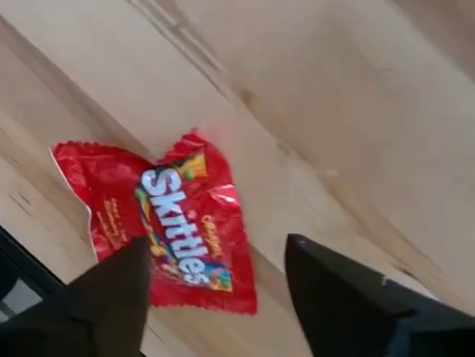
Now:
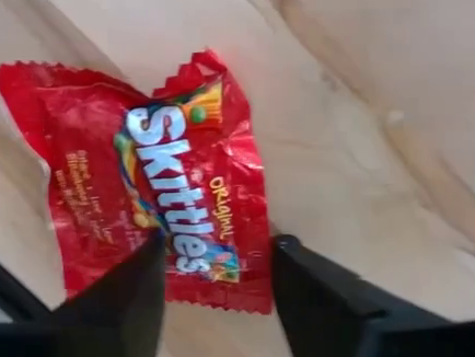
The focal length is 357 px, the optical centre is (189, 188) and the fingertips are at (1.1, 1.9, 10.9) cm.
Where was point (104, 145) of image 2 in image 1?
[128, 195]
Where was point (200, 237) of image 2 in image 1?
[199, 257]
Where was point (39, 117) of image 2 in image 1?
[84, 176]
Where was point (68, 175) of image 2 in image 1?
[104, 215]
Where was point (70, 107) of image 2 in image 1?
[104, 170]
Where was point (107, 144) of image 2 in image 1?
[130, 194]
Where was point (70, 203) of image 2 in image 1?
[106, 234]
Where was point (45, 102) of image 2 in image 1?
[87, 166]
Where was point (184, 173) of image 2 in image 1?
[182, 213]
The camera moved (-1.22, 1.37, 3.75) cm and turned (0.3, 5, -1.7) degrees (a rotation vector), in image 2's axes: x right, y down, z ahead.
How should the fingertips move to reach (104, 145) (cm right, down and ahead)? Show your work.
Same point in image 1: (128, 195)
Lens distortion: small
Corrected for the turn = (128, 195) rotated by (-0.3, -5, 1.7) degrees = (95, 195)
Disparity in y = 195 - 145 = 50 px
Pixels from centre = 195 - 188 = 7 px
Depth = (focal length * move down - pixels from centre * move ahead) / disparity = (357 * 1.37 - 7 * 3.75) / 50 = (489.09 - 26.25) / 50 = 462.84 / 50 = 9.3 cm
Right of the camera = (x - centre x) * depth / focal length = (104 - 189) * 9.3 / 357 = -2.2 cm
Down from the camera = (y - centre y) * depth / focal length = (145 - 188) * 9.3 / 357 = -1.1 cm
From the fingertips = (right, down, depth) - fingertips = (-2.2, -1.1, 9.3) - (1.1, 1.9, 10.9) = (-3.3, -3.0, -1.6) cm
Between the fingers? no
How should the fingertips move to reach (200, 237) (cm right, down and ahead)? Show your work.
Same point in image 1: (199, 257)
Lens distortion: small
Corrected for the turn = (199, 257) rotated by (-0.3, -5, 1.7) degrees = (166, 259)
Disparity in x = 166 - 200 = -34 px
Pixels from centre = 166 - 189 = -23 px
Depth = (focal length * move right - pixels from centre * move ahead) / disparity = (357 * (-1.22) - (-23) * 3.75) / (-34) = (-435.54 - (-86.25)) / (-34) = -349.29 / (-34) = 10.3 cm
Right of the camera = (x - centre x) * depth / focal length = (200 - 189) * 10.3 / 357 = 0.3 cm
Down from the camera = (y - centre y) * depth / focal length = (237 - 188) * 10.3 / 357 = 1.4 cm
From the fingertips = (right, down, depth) - fingertips = (0.3, 1.4, 10.3) - (1.1, 1.9, 10.9) = (-0.8, -0.5, -0.6) cm
Between the fingers? yes
